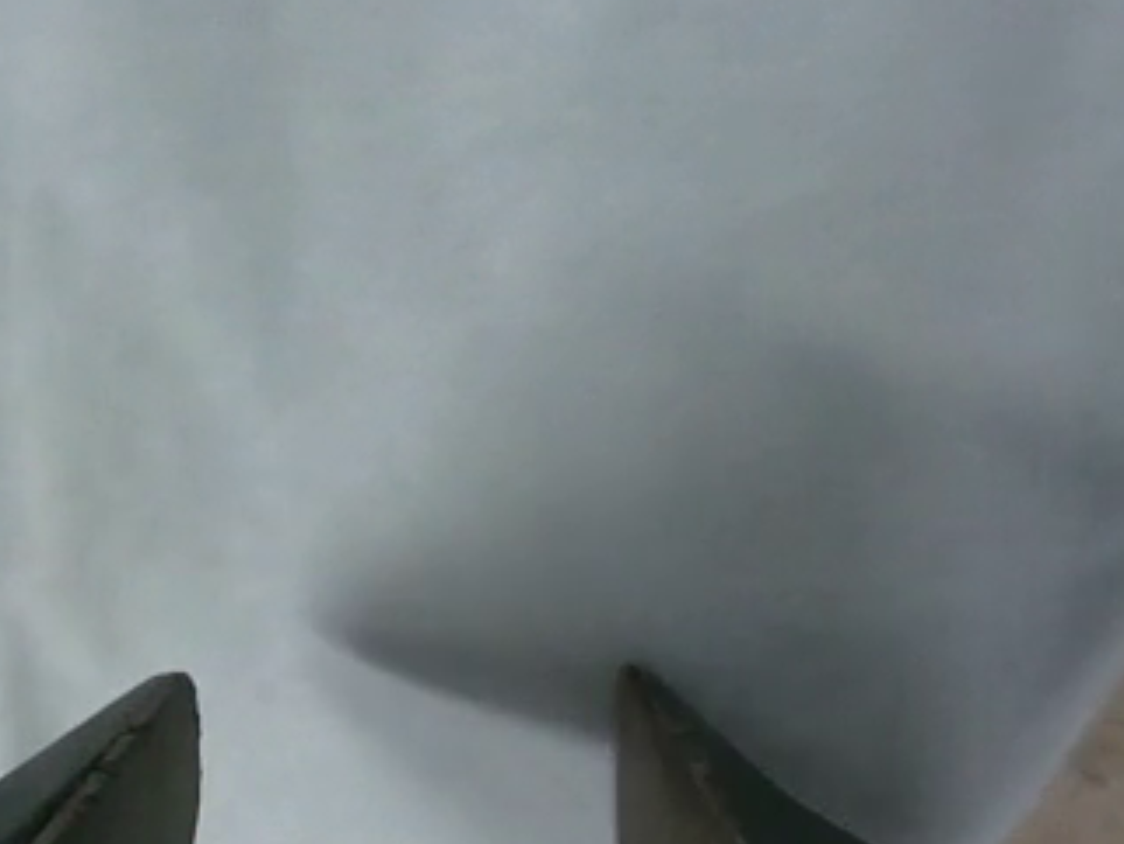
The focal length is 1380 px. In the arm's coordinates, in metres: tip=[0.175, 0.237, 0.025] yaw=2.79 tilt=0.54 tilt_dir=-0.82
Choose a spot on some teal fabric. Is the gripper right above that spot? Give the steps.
Teal fabric: at (390, 222)
Going straight down, the gripper lands at: (448, 654)
Error right in the picture ≈ -0.007 m
Error up in the picture ≈ 0.050 m
Picture right, in the arm's axes = (cos(yaw), sin(yaw)) = (cos(2.79), sin(2.79)) = (-0.939, 0.344)
Picture up, in the arm's axes = (-sin(yaw), cos(yaw)) = (-0.344, -0.939)
Move = error right · picture right + error up · picture up = -0.007 · (-0.939, 0.344) + 0.050 · (-0.344, -0.939) = (-0.011, -0.049) m
Goal = tip + move = (0.175, 0.237) + (-0.011, -0.049) = (0.164, 0.188) m
Length of the move = √((-0.011)² + (-0.049)²) = 0.050 m
Lined up (within 0.02 m)? 0.050 ≥ 0.02, so no
